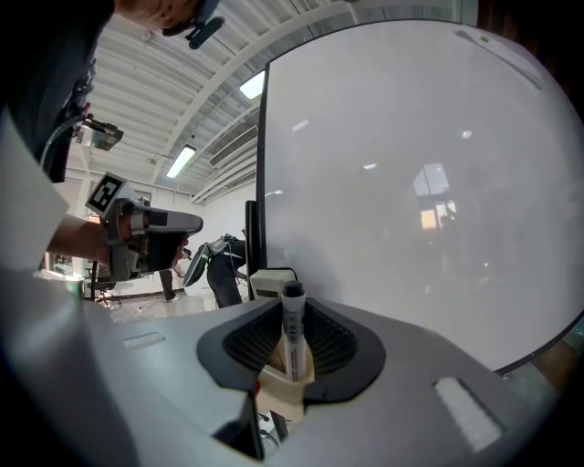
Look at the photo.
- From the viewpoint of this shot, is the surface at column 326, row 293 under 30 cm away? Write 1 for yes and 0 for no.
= 1
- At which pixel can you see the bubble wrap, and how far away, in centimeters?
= not in this picture
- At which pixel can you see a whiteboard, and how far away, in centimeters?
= column 411, row 181, 13.3 cm
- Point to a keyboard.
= not in frame
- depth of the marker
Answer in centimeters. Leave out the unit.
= 9.4
